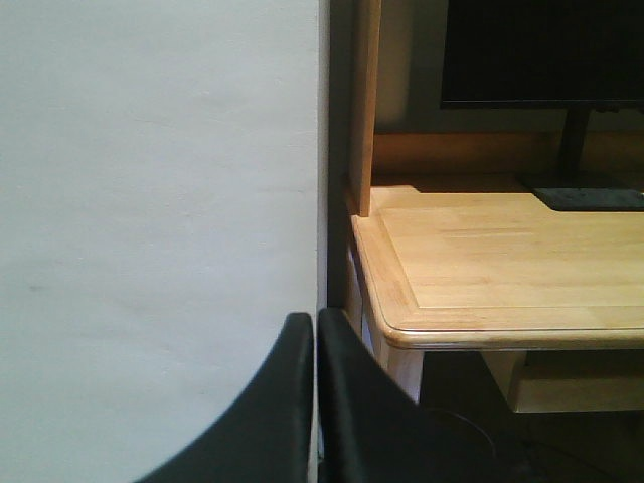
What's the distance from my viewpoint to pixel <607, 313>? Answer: around 52.6 centimetres
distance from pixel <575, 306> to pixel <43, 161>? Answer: around 71.5 centimetres
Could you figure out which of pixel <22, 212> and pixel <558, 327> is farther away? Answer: pixel <22, 212>
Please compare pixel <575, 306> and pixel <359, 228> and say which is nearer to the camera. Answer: pixel <575, 306>
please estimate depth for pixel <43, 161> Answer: around 72.3 centimetres
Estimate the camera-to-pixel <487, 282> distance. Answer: around 58.5 centimetres
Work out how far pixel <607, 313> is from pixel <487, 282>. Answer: around 12.2 centimetres
